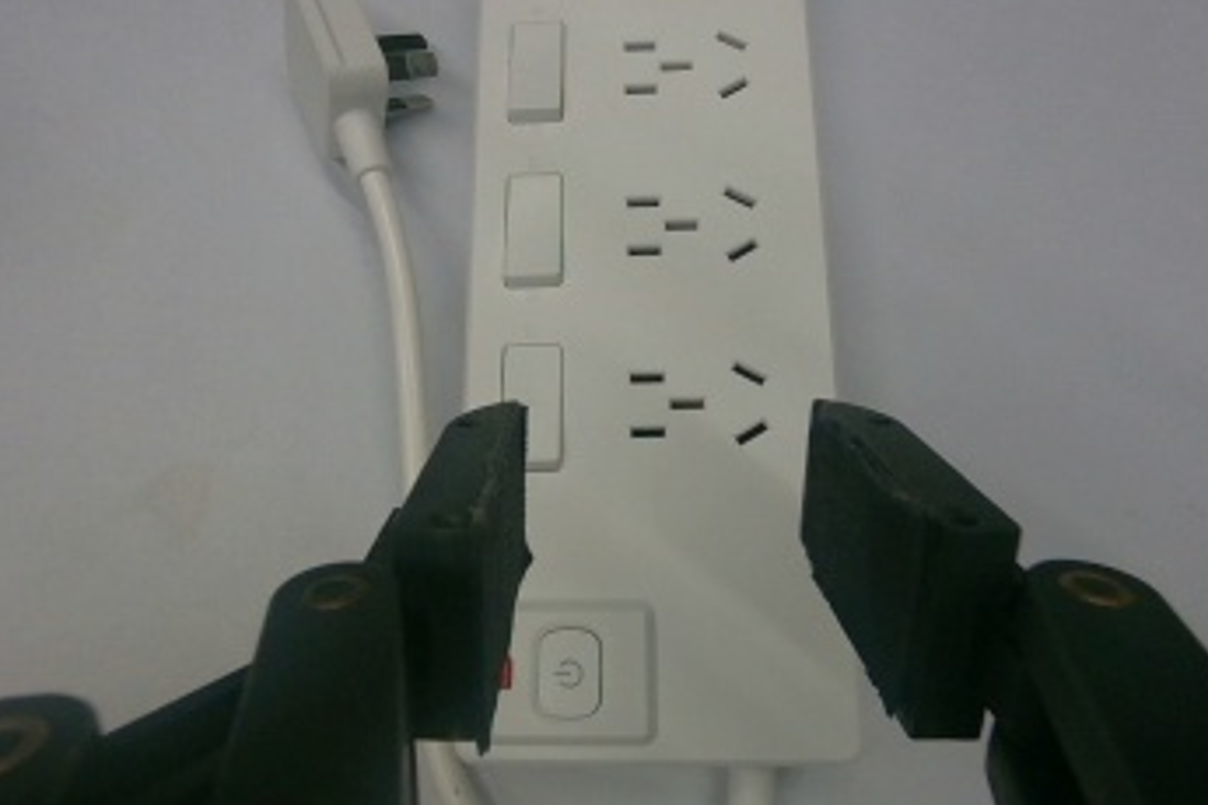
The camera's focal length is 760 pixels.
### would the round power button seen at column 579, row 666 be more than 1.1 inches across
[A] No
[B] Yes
A

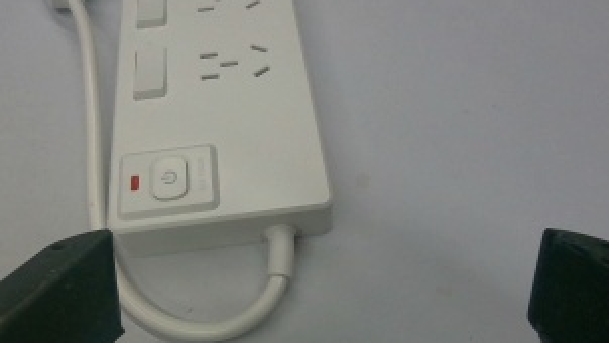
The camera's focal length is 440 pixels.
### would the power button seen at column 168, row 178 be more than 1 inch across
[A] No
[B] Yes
A

